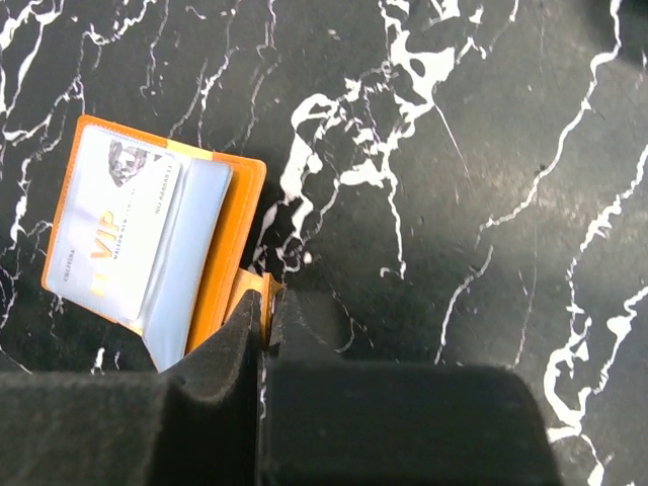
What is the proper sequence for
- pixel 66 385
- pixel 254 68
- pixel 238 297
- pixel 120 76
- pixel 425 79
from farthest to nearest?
1. pixel 120 76
2. pixel 254 68
3. pixel 425 79
4. pixel 238 297
5. pixel 66 385

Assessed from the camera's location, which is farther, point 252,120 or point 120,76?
point 120,76

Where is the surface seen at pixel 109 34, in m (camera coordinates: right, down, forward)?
(-0.120, -0.117, 0.238)

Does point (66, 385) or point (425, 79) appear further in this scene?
point (425, 79)

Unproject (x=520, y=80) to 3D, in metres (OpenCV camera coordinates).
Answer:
(0.077, -0.063, 0.177)

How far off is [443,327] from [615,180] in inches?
3.27

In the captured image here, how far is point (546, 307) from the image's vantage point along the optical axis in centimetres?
17.4

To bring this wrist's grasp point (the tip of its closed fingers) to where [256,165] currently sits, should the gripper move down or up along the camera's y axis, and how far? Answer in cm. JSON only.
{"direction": "up", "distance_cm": 4.7}

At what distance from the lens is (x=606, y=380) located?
168mm

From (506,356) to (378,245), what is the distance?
0.221ft

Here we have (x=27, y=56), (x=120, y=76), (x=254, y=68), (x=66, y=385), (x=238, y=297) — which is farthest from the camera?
(x=27, y=56)

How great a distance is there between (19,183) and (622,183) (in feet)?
1.026

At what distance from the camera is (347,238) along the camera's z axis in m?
0.197

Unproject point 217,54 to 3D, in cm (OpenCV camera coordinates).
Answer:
(-5.4, -9.5, 21.7)

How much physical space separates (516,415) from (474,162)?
16.3 cm

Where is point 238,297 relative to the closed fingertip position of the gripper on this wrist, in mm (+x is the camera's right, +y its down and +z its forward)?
(-14, 1, 17)

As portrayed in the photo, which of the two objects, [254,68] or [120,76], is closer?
[254,68]

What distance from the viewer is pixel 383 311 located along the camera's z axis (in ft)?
0.631

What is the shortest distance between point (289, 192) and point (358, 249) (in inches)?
1.67

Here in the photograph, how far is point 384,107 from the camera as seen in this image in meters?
0.192

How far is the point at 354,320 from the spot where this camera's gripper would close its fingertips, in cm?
5.9

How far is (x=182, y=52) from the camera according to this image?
223 mm

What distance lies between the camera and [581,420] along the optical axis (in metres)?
0.170

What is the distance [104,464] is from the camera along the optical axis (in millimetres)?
28

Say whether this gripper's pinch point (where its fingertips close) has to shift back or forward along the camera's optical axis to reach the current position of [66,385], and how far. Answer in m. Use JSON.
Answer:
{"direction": "back", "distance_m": 0.117}

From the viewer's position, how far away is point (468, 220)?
182 millimetres

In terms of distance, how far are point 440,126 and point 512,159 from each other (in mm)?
31
